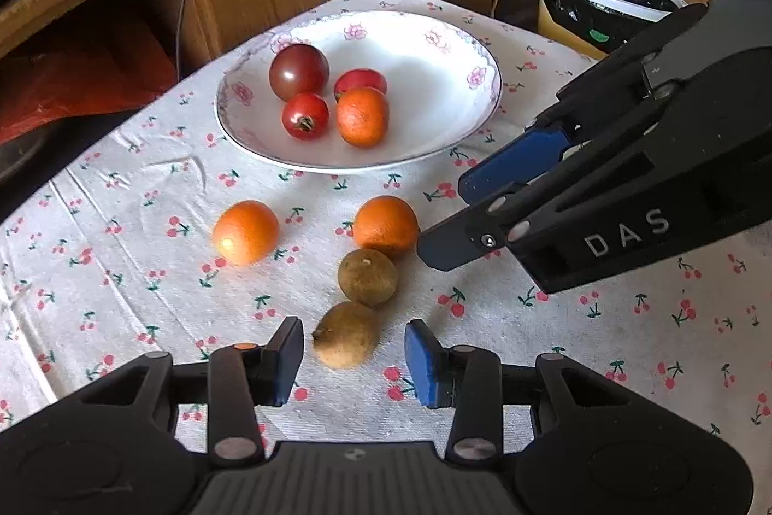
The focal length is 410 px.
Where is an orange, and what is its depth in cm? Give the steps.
Pixel: (246, 229)
Edges: (219, 251), (273, 213)
Span in pixels = √((273 - 219)² + (251 - 213)²) = 66 px
Physical span ≈ 3.3 cm
Depth = focal length · physical span / span in pixels = 410 · 3.3 / 66 = 20.5 cm
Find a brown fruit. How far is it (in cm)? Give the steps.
Pixel: (346, 333)
Edges: (328, 366), (365, 306)
Span in pixels = √((365 - 328)² + (366 - 306)²) = 70 px
Physical span ≈ 2.8 cm
Depth = focal length · physical span / span in pixels = 410 · 2.8 / 70 = 16.4 cm
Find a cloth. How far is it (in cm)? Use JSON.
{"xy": [106, 269], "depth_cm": 20.5}
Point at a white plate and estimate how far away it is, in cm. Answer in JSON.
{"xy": [443, 79], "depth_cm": 26.9}
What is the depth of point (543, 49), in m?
0.302
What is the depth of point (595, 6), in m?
0.399
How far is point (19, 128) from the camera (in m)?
0.252
